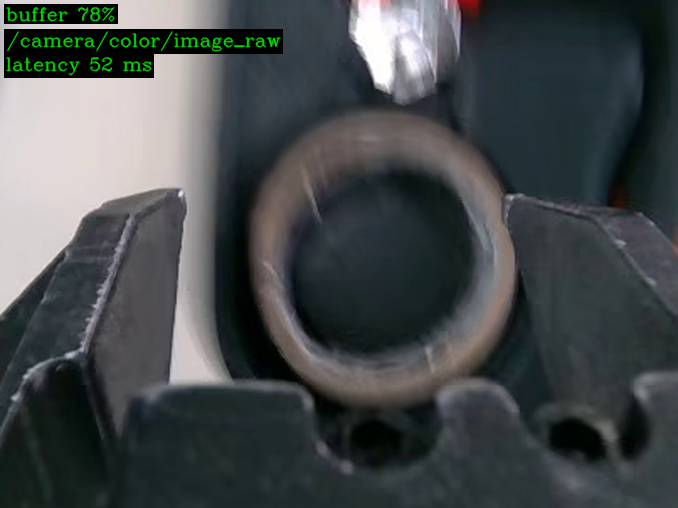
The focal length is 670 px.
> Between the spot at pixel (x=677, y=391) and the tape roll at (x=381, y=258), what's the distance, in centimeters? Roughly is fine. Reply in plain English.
The segment joining the spot at pixel (x=677, y=391) and the tape roll at (x=381, y=258) has a length of 8 centimetres.
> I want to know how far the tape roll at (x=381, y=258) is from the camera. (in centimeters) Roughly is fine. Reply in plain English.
The depth at the tape roll at (x=381, y=258) is 13 centimetres.
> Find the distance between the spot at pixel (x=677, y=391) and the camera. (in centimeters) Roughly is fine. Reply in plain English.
The depth of the spot at pixel (x=677, y=391) is 6 centimetres.
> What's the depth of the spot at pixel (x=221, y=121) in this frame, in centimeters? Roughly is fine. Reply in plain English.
By my estimate, the spot at pixel (x=221, y=121) is 13 centimetres from the camera.
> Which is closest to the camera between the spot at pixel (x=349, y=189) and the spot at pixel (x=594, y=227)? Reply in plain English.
The nearer to the camera, of the spot at pixel (x=349, y=189) and the spot at pixel (x=594, y=227), is the spot at pixel (x=594, y=227).
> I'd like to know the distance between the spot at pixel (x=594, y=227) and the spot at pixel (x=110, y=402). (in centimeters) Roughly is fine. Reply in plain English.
A straight line from the spot at pixel (x=594, y=227) to the spot at pixel (x=110, y=402) would be 6 centimetres long.
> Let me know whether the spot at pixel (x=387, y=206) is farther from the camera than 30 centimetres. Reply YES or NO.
NO
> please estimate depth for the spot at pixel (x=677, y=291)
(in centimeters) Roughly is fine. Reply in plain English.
In camera coordinates, the spot at pixel (x=677, y=291) has a depth of 7 centimetres.
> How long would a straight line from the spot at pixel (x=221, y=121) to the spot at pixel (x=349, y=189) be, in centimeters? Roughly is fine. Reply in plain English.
The distance separating the spot at pixel (x=221, y=121) and the spot at pixel (x=349, y=189) is roughly 3 centimetres.
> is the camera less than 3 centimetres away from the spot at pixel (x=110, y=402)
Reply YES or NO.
NO
